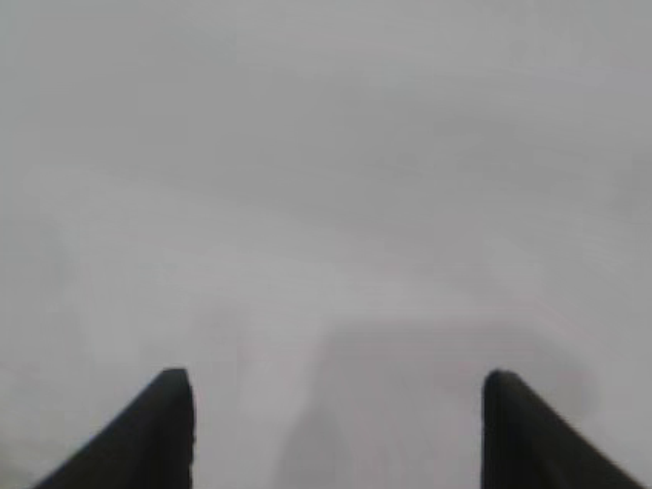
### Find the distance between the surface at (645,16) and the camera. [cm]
About 28.9 cm.

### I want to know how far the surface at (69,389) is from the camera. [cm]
About 28.7 cm.

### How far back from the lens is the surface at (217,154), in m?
About 0.303 m.

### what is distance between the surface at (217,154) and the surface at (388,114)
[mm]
About 67 mm.

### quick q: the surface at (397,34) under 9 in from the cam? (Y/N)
N.

